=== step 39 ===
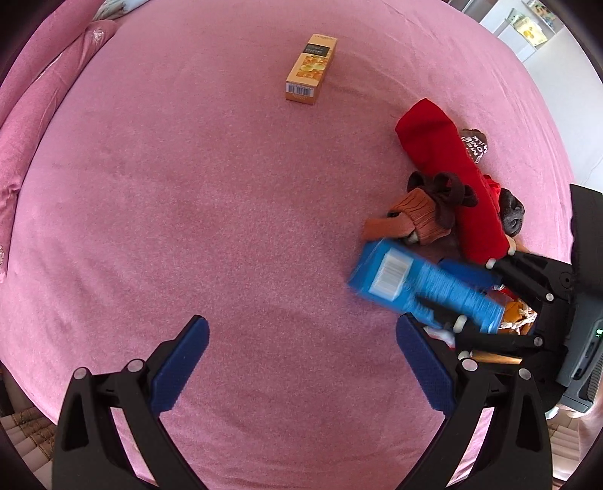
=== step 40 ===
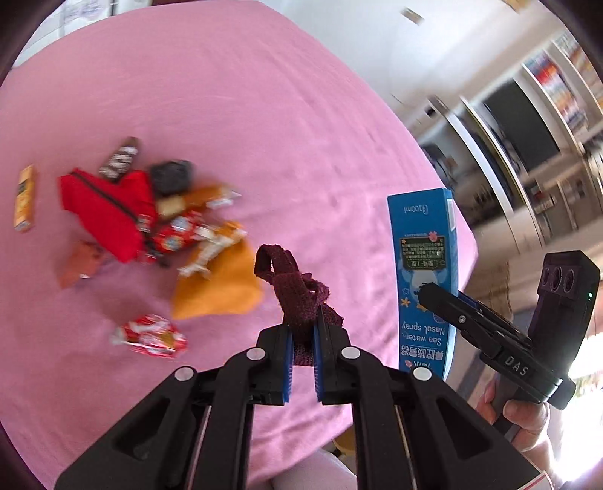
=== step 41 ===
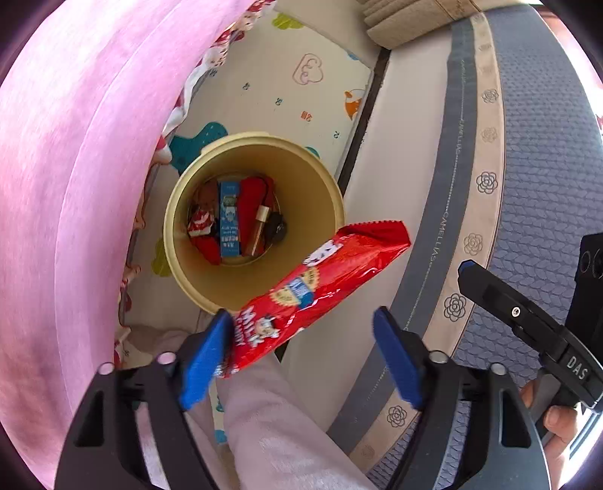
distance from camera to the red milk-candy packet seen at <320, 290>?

The distance from the camera to the red milk-candy packet seen at <320, 290> comes out to 4.1 inches.

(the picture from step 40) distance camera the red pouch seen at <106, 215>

The photo places the red pouch seen at <106, 215> at a depth of 8.4 inches.

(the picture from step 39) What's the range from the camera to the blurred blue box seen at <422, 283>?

The camera depth at the blurred blue box seen at <422, 283> is 6.6 inches.

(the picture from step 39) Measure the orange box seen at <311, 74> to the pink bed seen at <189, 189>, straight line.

The estimated distance from the pink bed seen at <189, 189> to the orange box seen at <311, 74> is 7.1 inches.

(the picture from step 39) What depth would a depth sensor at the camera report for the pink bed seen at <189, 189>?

The pink bed seen at <189, 189> sits 7.9 inches from the camera.

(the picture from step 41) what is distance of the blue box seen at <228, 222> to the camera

Seen from the camera, the blue box seen at <228, 222> lies at a depth of 19.9 inches.

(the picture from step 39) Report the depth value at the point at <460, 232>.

The distance from the camera to the point at <460, 232> comes out to 7.3 inches.

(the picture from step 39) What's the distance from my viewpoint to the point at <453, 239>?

The distance from the camera to the point at <453, 239> comes out to 8.7 inches.

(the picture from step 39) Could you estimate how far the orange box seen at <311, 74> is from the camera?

The orange box seen at <311, 74> lies at roughly 7.8 inches from the camera.

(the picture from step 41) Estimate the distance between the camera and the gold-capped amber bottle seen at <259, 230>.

The gold-capped amber bottle seen at <259, 230> sits 20.9 inches from the camera.

